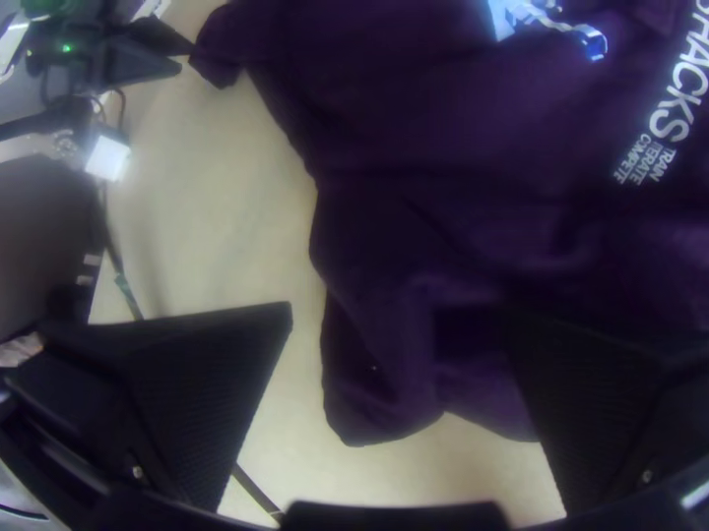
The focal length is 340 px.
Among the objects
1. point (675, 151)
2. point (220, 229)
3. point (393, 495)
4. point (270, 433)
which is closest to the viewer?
point (675, 151)

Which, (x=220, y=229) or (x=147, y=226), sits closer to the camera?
(x=220, y=229)

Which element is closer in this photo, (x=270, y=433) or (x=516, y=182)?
(x=516, y=182)

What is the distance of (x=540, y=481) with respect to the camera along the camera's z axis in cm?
14.2

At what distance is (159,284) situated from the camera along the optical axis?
0.996ft

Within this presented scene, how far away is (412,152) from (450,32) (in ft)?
0.304

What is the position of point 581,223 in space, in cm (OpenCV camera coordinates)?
(11.0, -1.8, 13.8)

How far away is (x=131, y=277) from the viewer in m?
0.336

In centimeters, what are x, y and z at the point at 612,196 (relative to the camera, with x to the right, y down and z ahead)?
(13.3, -3.3, 13.5)

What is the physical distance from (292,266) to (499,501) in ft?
0.658

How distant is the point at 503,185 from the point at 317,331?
0.461ft

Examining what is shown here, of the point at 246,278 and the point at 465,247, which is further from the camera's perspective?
the point at 246,278

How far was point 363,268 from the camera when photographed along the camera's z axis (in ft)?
0.486

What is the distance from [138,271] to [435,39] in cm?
36.8

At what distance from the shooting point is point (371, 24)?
7.36 inches

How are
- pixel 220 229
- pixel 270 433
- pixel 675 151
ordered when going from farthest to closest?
pixel 220 229, pixel 270 433, pixel 675 151

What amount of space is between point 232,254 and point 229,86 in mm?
175

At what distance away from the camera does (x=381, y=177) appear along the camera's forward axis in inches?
6.28

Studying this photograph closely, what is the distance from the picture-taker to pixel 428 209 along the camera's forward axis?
0.150m

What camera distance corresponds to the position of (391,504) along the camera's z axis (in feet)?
0.586

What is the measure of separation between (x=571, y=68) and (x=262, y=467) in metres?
0.349

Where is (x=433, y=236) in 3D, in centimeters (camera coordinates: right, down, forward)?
(3.4, -1.2, 14.3)

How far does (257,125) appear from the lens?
260 millimetres
